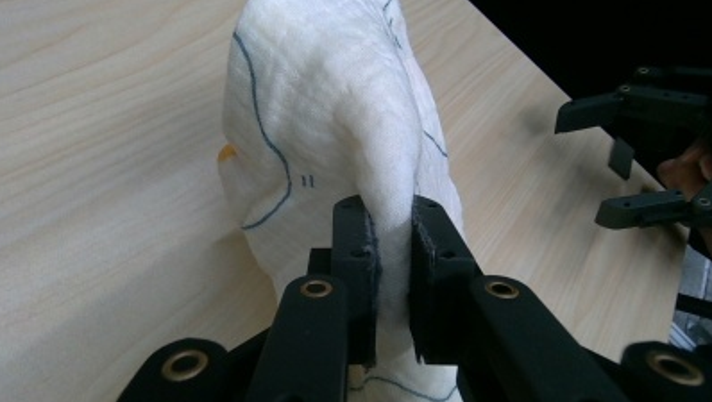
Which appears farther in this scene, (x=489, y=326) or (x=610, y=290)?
(x=610, y=290)

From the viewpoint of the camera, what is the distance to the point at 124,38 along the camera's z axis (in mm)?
203

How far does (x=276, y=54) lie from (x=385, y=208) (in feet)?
0.163

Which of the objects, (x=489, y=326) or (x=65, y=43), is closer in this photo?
(x=489, y=326)

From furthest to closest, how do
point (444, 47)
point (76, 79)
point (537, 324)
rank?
point (444, 47), point (76, 79), point (537, 324)

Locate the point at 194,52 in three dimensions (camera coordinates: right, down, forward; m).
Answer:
(-0.091, -0.083, 0.216)

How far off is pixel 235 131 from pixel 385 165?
0.054m

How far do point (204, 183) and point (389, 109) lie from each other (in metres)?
0.122

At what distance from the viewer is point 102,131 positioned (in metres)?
0.176

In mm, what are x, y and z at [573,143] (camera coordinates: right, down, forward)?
(182, -48, 327)

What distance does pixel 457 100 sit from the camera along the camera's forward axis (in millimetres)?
293

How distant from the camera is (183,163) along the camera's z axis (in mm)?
185

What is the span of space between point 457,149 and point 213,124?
15.8 cm

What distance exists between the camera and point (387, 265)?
9.2 cm

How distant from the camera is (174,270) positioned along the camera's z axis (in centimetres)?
16.2

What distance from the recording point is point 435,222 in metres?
0.090

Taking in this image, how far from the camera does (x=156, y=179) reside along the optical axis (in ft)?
0.579

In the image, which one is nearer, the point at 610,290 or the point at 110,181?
the point at 110,181

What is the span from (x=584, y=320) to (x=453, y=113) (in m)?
0.161

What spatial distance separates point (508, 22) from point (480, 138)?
0.702 ft

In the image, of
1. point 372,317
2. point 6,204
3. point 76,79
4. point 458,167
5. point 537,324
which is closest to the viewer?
point 537,324

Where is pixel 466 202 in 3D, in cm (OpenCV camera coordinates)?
(7.0, 0.1, 24.8)

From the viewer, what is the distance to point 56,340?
0.136 meters
